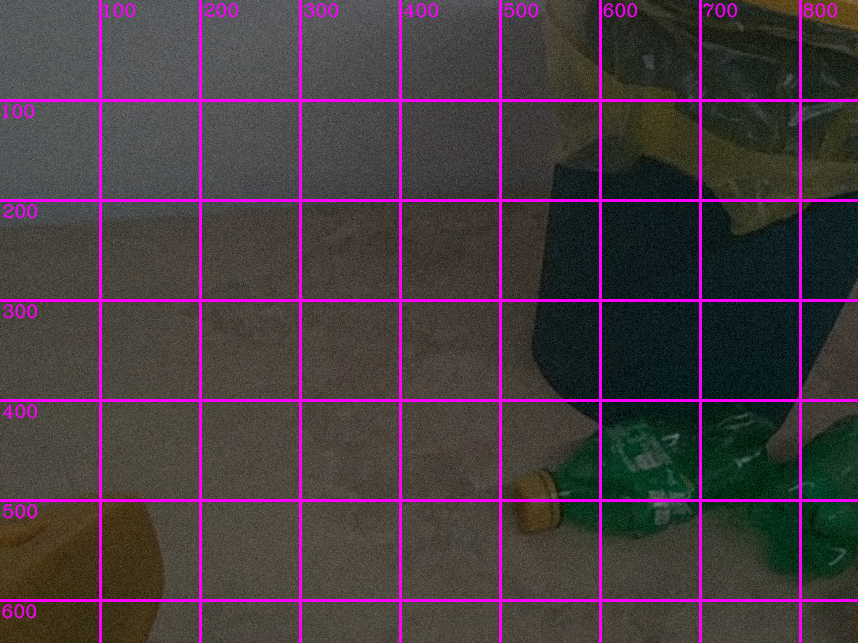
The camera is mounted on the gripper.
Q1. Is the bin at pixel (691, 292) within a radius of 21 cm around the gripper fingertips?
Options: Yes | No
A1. No

